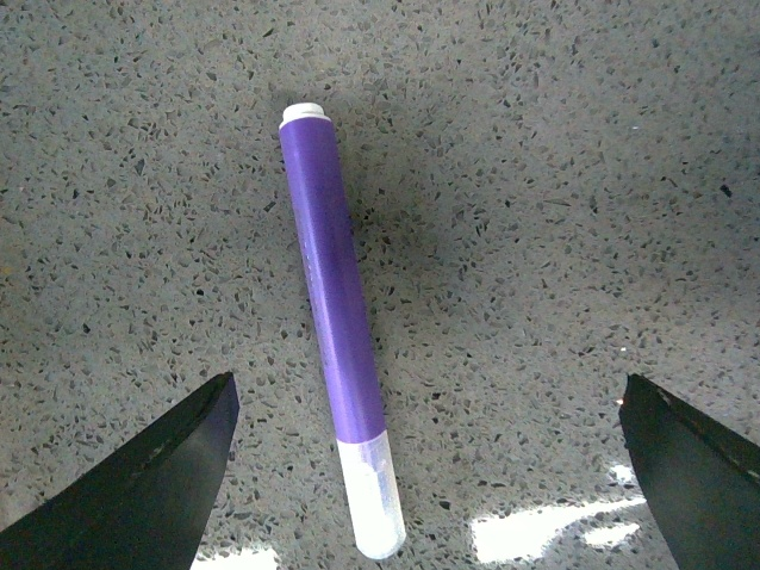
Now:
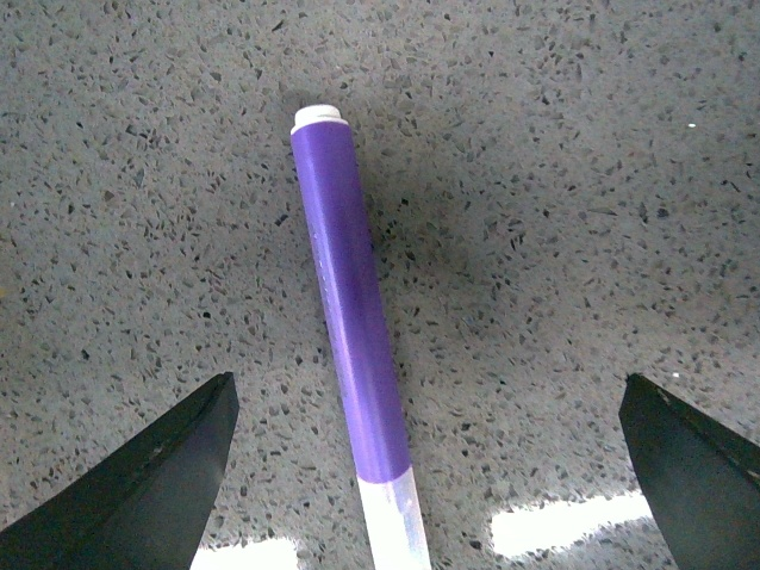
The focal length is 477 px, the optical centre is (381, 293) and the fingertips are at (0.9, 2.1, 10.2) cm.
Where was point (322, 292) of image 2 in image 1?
[306, 271]
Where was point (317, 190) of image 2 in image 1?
[302, 179]
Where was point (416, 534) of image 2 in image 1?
[389, 492]
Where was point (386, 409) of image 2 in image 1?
[363, 378]
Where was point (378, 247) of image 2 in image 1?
[357, 232]
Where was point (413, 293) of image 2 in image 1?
[389, 274]
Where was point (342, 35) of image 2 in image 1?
[326, 42]
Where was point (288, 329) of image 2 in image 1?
[275, 306]
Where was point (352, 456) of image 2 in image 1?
[332, 422]
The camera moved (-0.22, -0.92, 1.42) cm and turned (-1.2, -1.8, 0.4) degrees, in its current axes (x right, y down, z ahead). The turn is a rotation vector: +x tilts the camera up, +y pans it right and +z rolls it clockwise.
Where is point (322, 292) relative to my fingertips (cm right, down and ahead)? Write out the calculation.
In image 1: (306, 271)
Lens distortion: small
With the camera's turn undone = (306, 271) rotated by (1.2, 1.8, -0.4) degrees = (321, 262)
Disparity in y = 262 - 292 = -30 px
Pixels from centre = 262 - 293 = -31 px
Depth = (focal length * move down - pixels from centre * move ahead) / disparity = (477 * (-0.92) - (-31) * 1.42) / (-30) = (-438.84 - (-44.02)) / (-30) = -394.82 / (-30) = 13.2 cm
Right of the camera = (x - centre x) * depth / focal length = (322 - 381) * 13.2 / 477 = -1.6 cm
Down from the camera = (y - centre y) * depth / focal length = (292 - 293) * 13.2 / 477 = 0.0 cm
From the fingertips = (right, down, depth) - fingertips = (-1.6, 0.0, 13.2) - (0.9, 2.1, 10.2) = (-2.5, -2.1, 3.0) cm
Between the fingers? no
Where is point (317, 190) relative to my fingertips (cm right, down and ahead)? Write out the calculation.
In image 1: (302, 179)
Lens distortion: small
With the camera's turn undone = (302, 179) rotated by (1.2, 1.8, -0.4) degrees = (316, 169)
Disparity in y = 169 - 190 = -21 px
Pixels from centre = 169 - 293 = -124 px
Depth = (focal length * move down - pixels from centre * move ahead) / disparity = (477 * (-0.92) - (-124) * 1.42) / (-21) = (-438.84 - (-176.08)) / (-21) = -262.76 / (-21) = 12.5 cm
Right of the camera = (x - centre x) * depth / focal length = (317 - 381) * 12.5 / 477 = -1.7 cm
Down from the camera = (y - centre y) * depth / focal length = (190 - 293) * 12.5 / 477 = -2.7 cm
From the fingertips = (right, down, depth) - fingertips = (-1.7, -2.7, 12.5) - (0.9, 2.1, 10.2) = (-2.6, -4.8, 2.3) cm
Between the fingers? no
